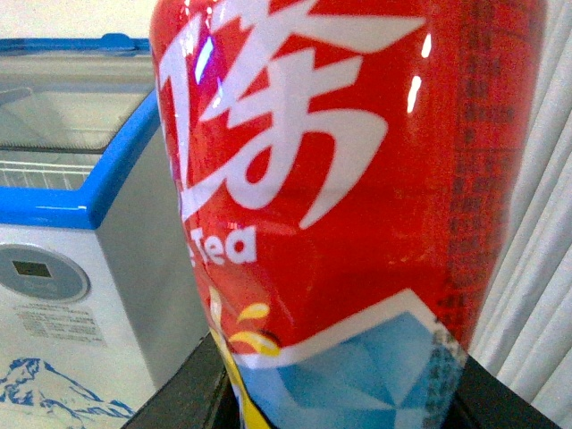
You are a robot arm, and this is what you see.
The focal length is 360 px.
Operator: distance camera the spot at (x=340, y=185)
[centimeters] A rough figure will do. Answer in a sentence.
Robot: In camera coordinates, the spot at (x=340, y=185) has a depth of 6 centimeters.
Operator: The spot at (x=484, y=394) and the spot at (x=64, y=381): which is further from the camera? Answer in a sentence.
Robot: Looking at the spot at (x=484, y=394) and the spot at (x=64, y=381), the one further back is the spot at (x=64, y=381).
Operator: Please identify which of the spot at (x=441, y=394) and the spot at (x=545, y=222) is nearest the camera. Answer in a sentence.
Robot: Of the spot at (x=441, y=394) and the spot at (x=545, y=222), the camera is closer to the spot at (x=441, y=394).
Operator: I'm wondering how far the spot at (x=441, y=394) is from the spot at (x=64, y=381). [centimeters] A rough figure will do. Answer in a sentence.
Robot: The distance separating the spot at (x=64, y=381) and the spot at (x=441, y=394) is roughly 53 centimeters.
